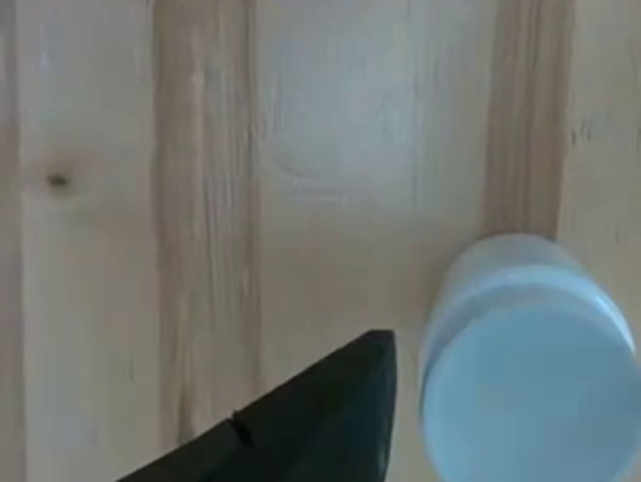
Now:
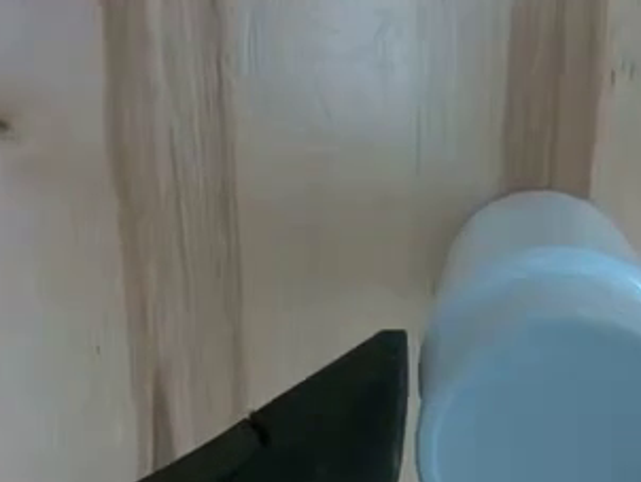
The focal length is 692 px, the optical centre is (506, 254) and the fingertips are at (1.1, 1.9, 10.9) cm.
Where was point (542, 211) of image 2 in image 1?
[517, 245]
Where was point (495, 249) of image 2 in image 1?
[478, 271]
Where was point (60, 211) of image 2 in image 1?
[107, 252]
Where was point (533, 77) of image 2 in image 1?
[509, 140]
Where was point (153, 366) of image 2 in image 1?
[180, 385]
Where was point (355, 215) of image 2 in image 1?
[360, 255]
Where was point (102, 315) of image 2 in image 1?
[138, 340]
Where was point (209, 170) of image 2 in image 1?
[236, 216]
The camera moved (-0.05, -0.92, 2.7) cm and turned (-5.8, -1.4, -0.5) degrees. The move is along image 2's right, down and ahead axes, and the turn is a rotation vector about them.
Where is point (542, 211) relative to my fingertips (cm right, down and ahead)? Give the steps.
Same point in image 1: (517, 245)
Lens distortion: small
Corrected for the turn = (517, 245) rotated by (5.8, 1.4, 0.5) degrees = (534, 175)
Disparity in y = 175 - 211 = -36 px
Pixels from centre = 175 - 254 = -79 px
Depth = (focal length * move down - pixels from centre * move ahead) / disparity = (692 * (-0.92) - (-79) * 2.7) / (-36) = (-636.64 - (-213.3)) / (-36) = -423.34 / (-36) = 11.8 cm
Right of the camera = (x - centre x) * depth / focal length = (542 - 506) * 11.8 / 692 = 0.6 cm
Down from the camera = (y - centre y) * depth / focal length = (211 - 254) * 11.8 / 692 = -0.7 cm
From the fingertips = (right, down, depth) - fingertips = (0.6, -0.7, 11.8) - (1.1, 1.9, 10.9) = (-0.5, -2.6, 0.9) cm
Between the fingers? no
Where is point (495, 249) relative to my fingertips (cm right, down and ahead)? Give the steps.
Same point in image 1: (478, 271)
Lens distortion: small
Corrected for the turn = (478, 271) rotated by (5.8, 1.4, 0.5) degrees = (495, 201)
Disparity in y = 201 - 249 = -48 px
Pixels from centre = 201 - 254 = -53 px
Depth = (focal length * move down - pixels from centre * move ahead) / disparity = (692 * (-0.92) - (-53) * 2.7) / (-48) = (-636.64 - (-143.1)) / (-48) = -493.54 / (-48) = 10.3 cm
Right of the camera = (x - centre x) * depth / focal length = (495 - 506) * 10.3 / 692 = -0.2 cm
Down from the camera = (y - centre y) * depth / focal length = (249 - 254) * 10.3 / 692 = -0.1 cm
From the fingertips = (right, down, depth) - fingertips = (-0.2, -0.1, 10.3) - (1.1, 1.9, 10.9) = (-1.3, -2.0, -0.6) cm
Between the fingers? no
